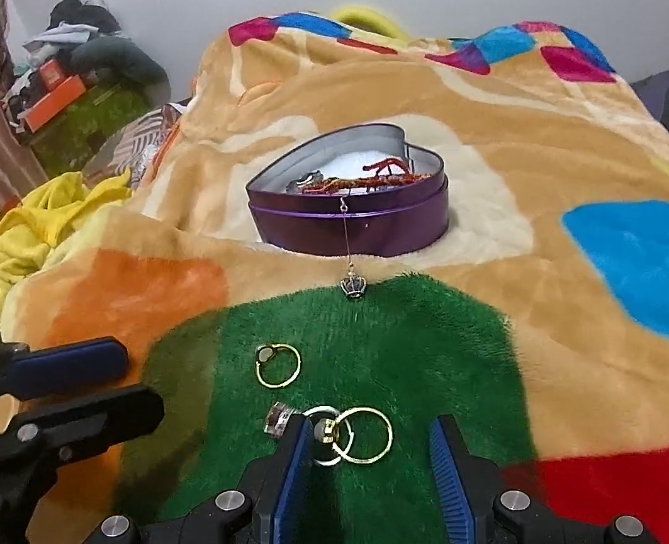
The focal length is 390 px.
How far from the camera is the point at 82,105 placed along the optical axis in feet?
4.140

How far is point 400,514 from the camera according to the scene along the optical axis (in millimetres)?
94

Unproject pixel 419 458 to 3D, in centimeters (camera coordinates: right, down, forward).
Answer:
(2.5, 5.6, 10.6)

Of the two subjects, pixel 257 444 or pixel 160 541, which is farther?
pixel 257 444

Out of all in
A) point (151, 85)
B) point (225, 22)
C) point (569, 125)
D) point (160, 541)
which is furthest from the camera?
point (151, 85)

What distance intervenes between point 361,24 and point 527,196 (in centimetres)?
133.3

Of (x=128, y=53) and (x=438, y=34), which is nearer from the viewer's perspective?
(x=438, y=34)

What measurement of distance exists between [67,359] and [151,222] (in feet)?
0.393

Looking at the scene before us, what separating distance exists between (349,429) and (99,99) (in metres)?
1.790

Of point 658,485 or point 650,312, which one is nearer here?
point 658,485

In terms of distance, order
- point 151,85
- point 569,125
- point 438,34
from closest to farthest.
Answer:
point 569,125
point 438,34
point 151,85

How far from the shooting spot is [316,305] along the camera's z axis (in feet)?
0.546

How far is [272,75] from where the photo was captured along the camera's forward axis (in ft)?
1.809

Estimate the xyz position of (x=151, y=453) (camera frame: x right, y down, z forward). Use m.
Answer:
(-0.071, 0.065, 0.124)

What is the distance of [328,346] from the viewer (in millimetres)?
147

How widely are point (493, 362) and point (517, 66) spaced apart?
0.625 m

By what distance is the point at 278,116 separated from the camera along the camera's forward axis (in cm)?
31.9

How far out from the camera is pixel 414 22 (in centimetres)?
118.4

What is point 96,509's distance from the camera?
0.344ft

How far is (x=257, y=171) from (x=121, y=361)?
0.562 feet

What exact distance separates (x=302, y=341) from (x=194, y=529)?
0.096 metres

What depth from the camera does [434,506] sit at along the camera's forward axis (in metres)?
0.094

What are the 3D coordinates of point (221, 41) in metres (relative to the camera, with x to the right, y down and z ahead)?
(-0.214, -0.433, 0.611)
